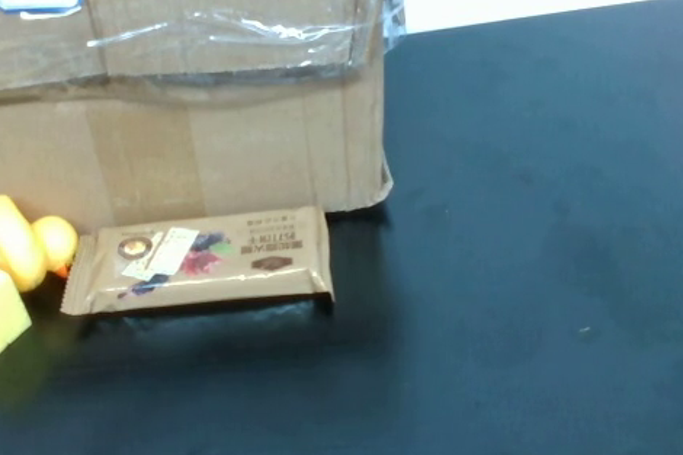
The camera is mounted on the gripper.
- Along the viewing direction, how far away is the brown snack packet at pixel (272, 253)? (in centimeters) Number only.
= 44.7
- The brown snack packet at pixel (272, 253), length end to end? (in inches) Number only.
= 5.3
